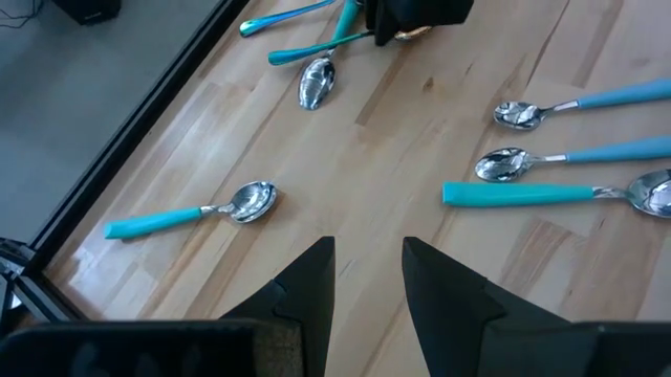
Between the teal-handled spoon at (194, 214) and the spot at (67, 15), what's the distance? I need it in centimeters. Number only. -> 263.1
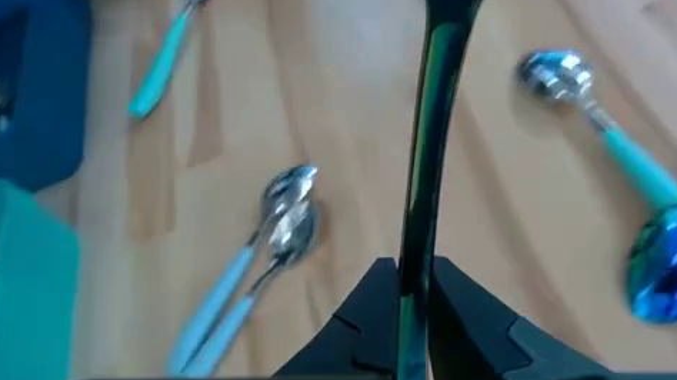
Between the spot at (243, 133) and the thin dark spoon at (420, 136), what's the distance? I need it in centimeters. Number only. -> 29.9
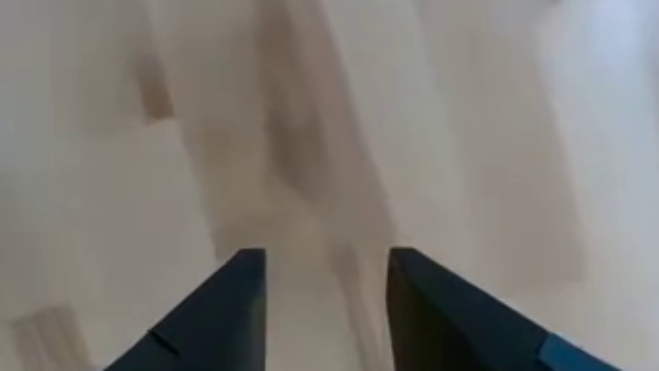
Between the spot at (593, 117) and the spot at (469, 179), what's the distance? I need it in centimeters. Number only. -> 5.7
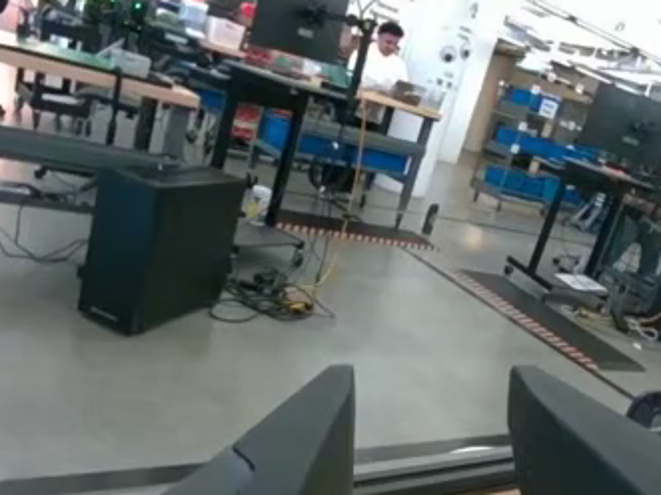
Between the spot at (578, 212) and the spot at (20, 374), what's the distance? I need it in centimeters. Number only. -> 420.8
